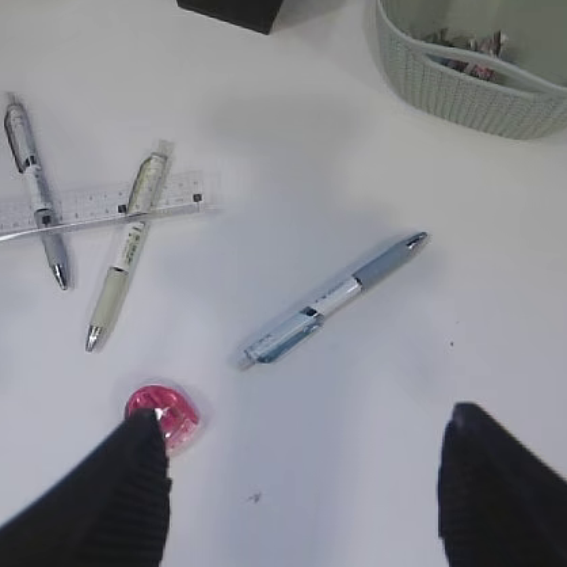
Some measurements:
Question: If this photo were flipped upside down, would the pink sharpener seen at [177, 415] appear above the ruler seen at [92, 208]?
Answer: yes

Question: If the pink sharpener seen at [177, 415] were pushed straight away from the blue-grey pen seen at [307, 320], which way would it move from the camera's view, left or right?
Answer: left

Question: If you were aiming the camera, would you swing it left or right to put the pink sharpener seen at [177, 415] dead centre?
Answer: left

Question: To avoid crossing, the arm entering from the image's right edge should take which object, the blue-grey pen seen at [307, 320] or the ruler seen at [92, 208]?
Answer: the blue-grey pen

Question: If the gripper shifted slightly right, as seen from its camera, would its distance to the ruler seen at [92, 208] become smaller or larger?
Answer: larger

